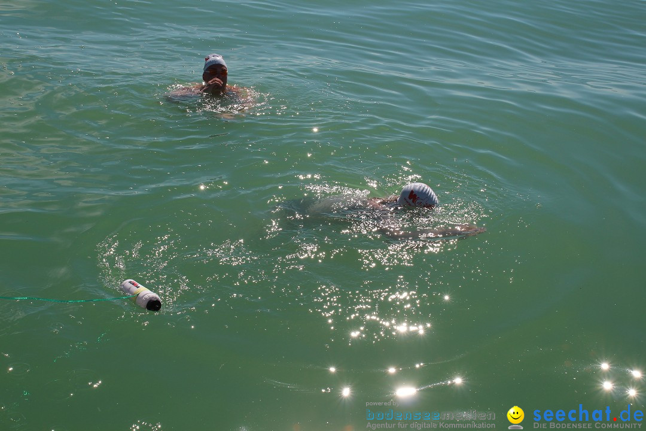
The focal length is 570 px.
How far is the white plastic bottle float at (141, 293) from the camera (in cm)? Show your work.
Edges: (121, 284), (161, 308)
True size ≈ 40.7 cm
Size in pixels = √((161 - 121)² + (308 - 284)²) = 47 px
Depth = focal length · true size / size in pixels = 570 · 40.7 / 47 = 493.6 cm
